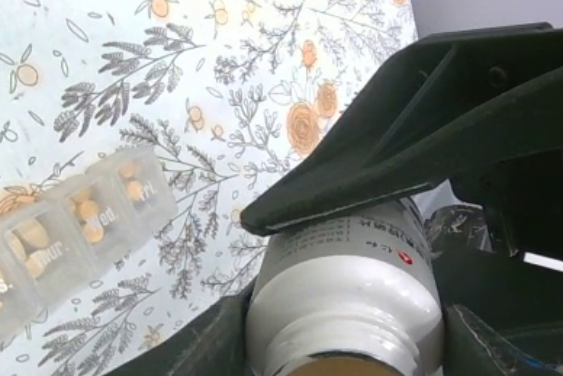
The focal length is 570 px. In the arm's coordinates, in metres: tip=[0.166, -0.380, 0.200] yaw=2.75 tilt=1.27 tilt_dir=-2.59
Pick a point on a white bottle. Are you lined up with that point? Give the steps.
White bottle: at (343, 324)
Where the gripper would land if lowered straight down: (0, 290)
Error right in the image: about -0.025 m (as if seen from straight overhead; perspective puts the point's pixel right of the landing spot)
Error up in the image: about 0.001 m
Image right, in the arm's axes = (cos(yaw), sin(yaw)) = (cos(2.75), sin(2.75)) = (-0.924, 0.382)
Image up, in the arm's axes = (-sin(yaw), cos(yaw)) = (-0.382, -0.924)
Move = error right * image right + error up * image up = -0.025 * (-0.924, 0.382) + 0.001 * (-0.382, -0.924) = (0.023, -0.010) m
Target = tip + move = (0.166, -0.380) + (0.023, -0.010) = (0.189, -0.390) m
Distance to move = sqrt(0.023^2 + (-0.010)^2) = 0.025 m
Lined up (within 0.02 m)? 0.025 >= 0.02, so no
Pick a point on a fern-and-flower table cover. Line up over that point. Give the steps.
Fern-and-flower table cover: at (205, 26)
Where the gripper would land if lowered straight down: (0, 290)
Error right in the image: about 0.121 m
Error up in the image: about 0.149 m
Image right, in the arm's axes = (cos(yaw), sin(yaw)) = (cos(2.75), sin(2.75)) = (-0.924, 0.382)
Image up, in the arm's axes = (-sin(yaw), cos(yaw)) = (-0.382, -0.924)
Move = error right * image right + error up * image up = 0.121 * (-0.924, 0.382) + 0.149 * (-0.382, -0.924) = (-0.169, -0.091) m
Target = tip + move = (0.166, -0.380) + (-0.169, -0.091) = (-0.003, -0.471) m
Distance to move = sqrt((-0.169)^2 + (-0.091)^2) = 0.192 m
Lined up before the move (within 0.02 m)? 0.192 >= 0.02, so no
